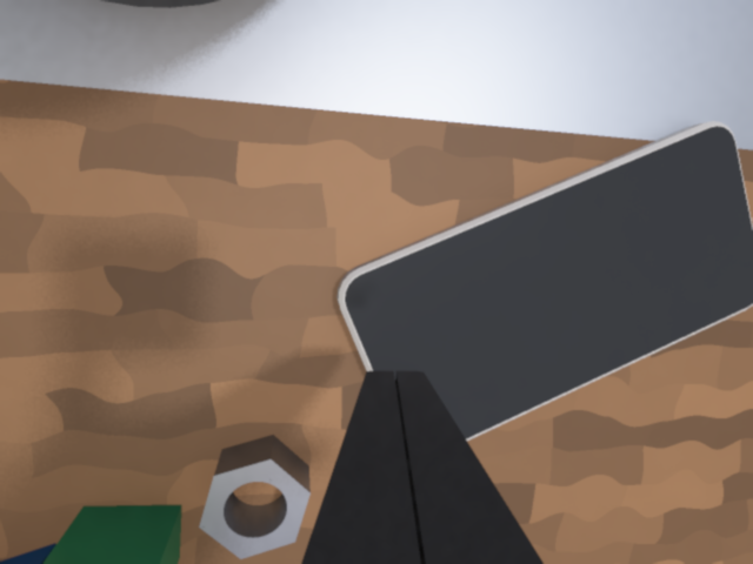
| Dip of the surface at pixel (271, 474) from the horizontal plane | 0° |
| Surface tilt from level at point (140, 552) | 90° |
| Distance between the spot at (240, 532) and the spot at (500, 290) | 0.121 meters |
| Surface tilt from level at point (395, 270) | 0° |
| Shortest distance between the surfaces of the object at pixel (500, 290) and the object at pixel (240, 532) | 0.033 meters |
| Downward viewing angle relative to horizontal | 76° |
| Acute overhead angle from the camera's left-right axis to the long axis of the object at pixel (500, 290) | 22° |
